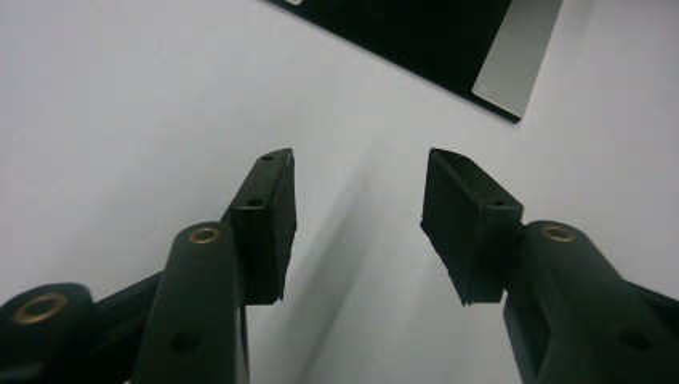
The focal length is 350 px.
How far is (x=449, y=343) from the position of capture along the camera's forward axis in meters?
0.134

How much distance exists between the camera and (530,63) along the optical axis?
198 millimetres

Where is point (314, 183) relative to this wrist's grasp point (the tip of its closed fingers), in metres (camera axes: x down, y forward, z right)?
(0.001, 0.044, -0.016)

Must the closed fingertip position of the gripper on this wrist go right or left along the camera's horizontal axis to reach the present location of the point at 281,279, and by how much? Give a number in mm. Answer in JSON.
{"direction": "left", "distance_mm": 19}

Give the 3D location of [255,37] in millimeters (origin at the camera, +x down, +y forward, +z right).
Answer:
(-80, 178, -43)

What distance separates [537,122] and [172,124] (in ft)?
0.593

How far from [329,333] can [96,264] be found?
8.9 centimetres

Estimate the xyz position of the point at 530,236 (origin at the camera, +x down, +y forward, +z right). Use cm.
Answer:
(0.9, 7.3, 4.1)

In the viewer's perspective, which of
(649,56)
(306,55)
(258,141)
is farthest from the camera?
(649,56)

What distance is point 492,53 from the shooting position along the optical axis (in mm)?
196

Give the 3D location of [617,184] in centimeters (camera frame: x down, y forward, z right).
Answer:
(-0.4, 17.3, 14.0)

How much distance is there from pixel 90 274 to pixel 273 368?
0.075m

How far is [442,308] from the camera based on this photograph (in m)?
0.138

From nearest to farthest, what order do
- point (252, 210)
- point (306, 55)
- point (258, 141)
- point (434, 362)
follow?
point (252, 210) < point (434, 362) < point (258, 141) < point (306, 55)

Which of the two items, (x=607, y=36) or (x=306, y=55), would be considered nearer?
(x=306, y=55)

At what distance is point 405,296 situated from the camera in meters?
0.138

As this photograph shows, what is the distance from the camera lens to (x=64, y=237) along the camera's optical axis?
12.9 centimetres

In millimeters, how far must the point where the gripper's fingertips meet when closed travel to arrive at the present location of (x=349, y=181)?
47

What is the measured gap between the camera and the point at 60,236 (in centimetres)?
12.9

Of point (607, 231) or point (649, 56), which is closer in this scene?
point (607, 231)

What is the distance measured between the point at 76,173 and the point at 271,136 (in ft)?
0.262

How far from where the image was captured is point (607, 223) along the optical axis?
0.164m

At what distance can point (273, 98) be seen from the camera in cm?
16.6

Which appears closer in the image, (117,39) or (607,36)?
(117,39)

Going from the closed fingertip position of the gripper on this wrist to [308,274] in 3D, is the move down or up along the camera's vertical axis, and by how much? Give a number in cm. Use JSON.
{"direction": "down", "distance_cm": 3.7}

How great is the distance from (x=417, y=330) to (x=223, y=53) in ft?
0.510
